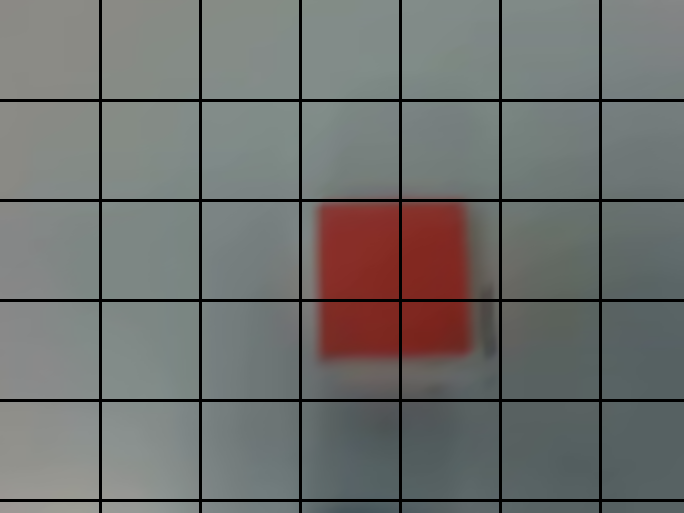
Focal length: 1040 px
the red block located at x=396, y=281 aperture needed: 1.6 inches
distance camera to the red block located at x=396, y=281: 10.7 inches
